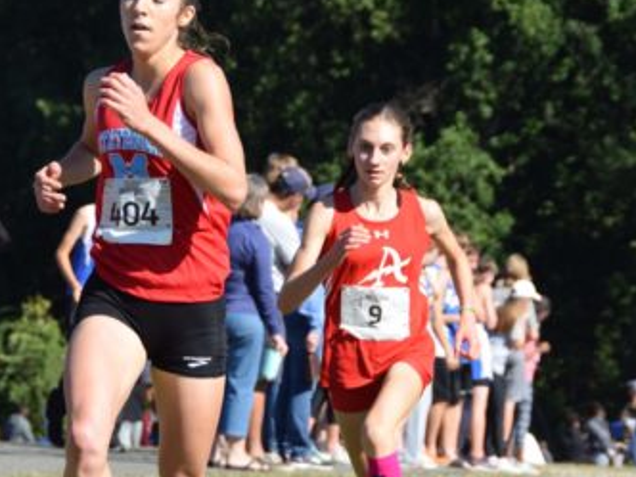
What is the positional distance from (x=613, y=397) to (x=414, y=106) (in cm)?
998

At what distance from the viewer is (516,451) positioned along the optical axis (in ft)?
62.6

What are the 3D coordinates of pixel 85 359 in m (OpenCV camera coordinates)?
(-0.67, 0.35, 6.03)

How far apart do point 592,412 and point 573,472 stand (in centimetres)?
1709

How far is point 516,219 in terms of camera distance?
125 feet

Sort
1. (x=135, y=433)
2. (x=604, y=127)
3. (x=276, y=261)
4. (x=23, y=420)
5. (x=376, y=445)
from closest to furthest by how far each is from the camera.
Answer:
(x=376, y=445) < (x=276, y=261) < (x=135, y=433) < (x=23, y=420) < (x=604, y=127)

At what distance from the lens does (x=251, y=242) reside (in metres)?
13.5

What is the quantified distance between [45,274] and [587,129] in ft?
36.7

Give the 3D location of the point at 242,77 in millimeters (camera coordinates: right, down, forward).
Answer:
(-1272, -2704, 35221)

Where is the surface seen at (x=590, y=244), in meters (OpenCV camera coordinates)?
(5.15, 0.11, 39.72)

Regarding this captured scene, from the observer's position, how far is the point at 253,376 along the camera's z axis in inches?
535

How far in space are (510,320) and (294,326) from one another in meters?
3.28

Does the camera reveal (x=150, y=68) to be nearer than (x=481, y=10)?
Yes

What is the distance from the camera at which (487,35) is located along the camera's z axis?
34.3 meters

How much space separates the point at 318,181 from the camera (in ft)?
113

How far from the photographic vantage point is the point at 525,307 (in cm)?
1769

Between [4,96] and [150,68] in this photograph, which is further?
[4,96]

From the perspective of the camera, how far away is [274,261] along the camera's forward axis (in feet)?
48.0

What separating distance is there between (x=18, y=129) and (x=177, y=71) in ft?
106

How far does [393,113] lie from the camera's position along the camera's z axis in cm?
853

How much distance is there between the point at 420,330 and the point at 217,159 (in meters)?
2.54

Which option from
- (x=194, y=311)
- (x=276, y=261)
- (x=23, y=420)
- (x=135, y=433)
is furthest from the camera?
(x=23, y=420)

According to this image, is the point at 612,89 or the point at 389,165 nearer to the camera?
the point at 389,165
